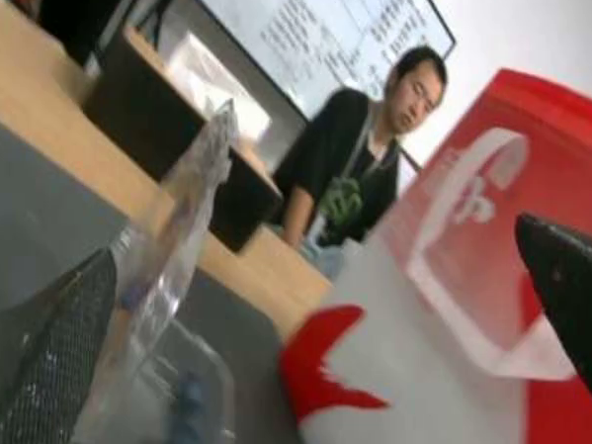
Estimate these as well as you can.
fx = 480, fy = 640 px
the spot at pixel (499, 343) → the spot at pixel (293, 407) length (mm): 194
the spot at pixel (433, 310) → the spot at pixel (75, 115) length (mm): 365
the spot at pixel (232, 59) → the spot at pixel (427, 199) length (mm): 2309
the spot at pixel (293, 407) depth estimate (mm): 430
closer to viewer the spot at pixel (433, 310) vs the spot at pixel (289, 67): spot at pixel (433, 310)
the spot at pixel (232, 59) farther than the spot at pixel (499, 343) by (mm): 2278
